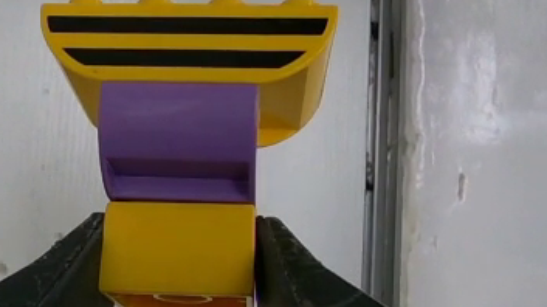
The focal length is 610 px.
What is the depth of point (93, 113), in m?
0.135
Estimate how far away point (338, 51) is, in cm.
34.3
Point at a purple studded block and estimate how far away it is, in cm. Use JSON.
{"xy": [175, 140], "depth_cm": 12.1}
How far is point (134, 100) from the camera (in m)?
0.121
